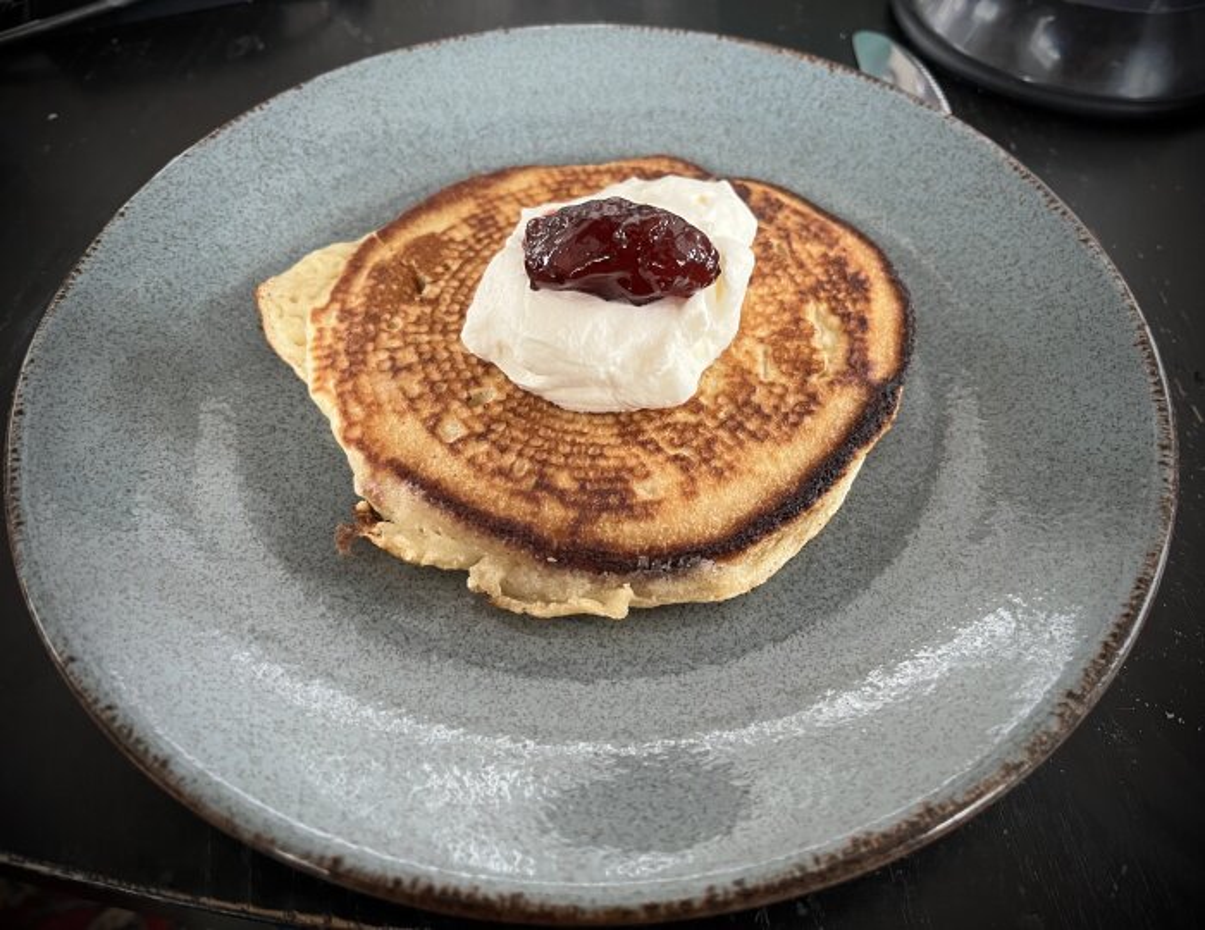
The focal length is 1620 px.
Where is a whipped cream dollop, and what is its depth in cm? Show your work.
Location: (615, 331)
Edges: (484, 359), (753, 255)
Span in pixels = √((753 − 484)² + (359 − 255)²) = 288 px
Actual span ≈ 6.8 cm
Depth = focal length × actual span / span in pixels = 1620 × 6.8 / 288 = 38.2 cm
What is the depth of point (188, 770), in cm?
33.0
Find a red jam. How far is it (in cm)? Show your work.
Location: (618, 252)
Edges: (524, 245), (718, 260)
Span in pixels = √((718 − 524)² + (260 − 245)²) = 195 px
Actual span ≈ 4.5 cm
Depth = focal length × actual span / span in pixels = 1620 × 4.5 / 195 = 37.4 cm
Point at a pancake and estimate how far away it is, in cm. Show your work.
Location: (593, 467)
Edges: (298, 374), (887, 421)
Span in pixels = √((887 − 298)² + (421 − 374)²) = 591 px
Actual span ≈ 14.1 cm
Depth = focal length × actual span / span in pixels = 1620 × 14.1 / 591 = 38.6 cm
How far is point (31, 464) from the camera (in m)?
0.375
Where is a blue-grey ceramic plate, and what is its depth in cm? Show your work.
Location: (637, 700)
Edges: (9, 510), (1171, 502)
Span in pixels = √((1171 − 9)² + (510 − 502)²) = 1162 px
Actual span ≈ 26.7 cm
Depth = focal length × actual span / span in pixels = 1620 × 26.7 / 1162 = 37.2 cm
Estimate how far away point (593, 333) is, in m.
0.376
